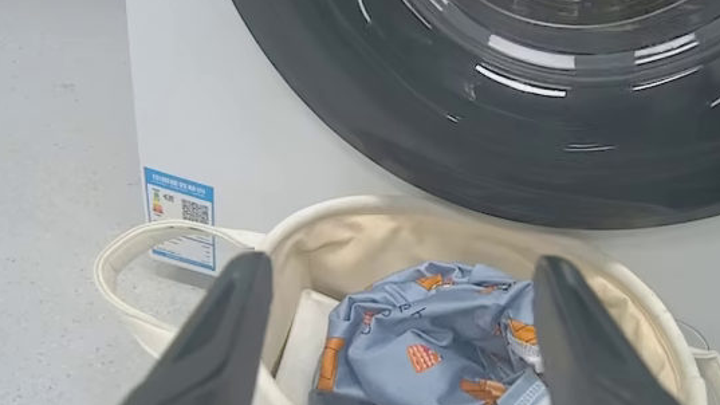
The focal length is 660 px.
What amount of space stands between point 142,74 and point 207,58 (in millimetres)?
65

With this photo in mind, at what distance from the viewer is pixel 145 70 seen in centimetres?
54.7

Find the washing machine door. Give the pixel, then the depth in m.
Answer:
(642, 137), 0.426 m

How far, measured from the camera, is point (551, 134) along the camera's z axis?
44.5 centimetres

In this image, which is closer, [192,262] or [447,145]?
[447,145]

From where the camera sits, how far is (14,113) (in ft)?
3.018

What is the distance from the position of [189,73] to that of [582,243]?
1.115 ft

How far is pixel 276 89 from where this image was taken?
518mm

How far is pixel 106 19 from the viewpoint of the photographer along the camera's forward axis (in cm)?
116.3

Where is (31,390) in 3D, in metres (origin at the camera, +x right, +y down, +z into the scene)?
(-0.284, 0.165, 0.600)

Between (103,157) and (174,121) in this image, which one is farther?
(103,157)

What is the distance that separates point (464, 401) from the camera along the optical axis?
423 mm

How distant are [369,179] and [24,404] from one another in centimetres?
35.4

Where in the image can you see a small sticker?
(180, 205)

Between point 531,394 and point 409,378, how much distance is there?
7.9 cm

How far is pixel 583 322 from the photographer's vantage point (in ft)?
0.282

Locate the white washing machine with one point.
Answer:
(199,71)

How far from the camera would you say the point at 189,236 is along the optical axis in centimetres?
65.9

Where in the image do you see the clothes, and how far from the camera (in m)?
(428, 366), 0.434 m

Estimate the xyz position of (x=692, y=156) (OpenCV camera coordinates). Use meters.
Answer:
(0.221, -0.030, 0.419)

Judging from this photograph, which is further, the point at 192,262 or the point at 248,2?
the point at 192,262
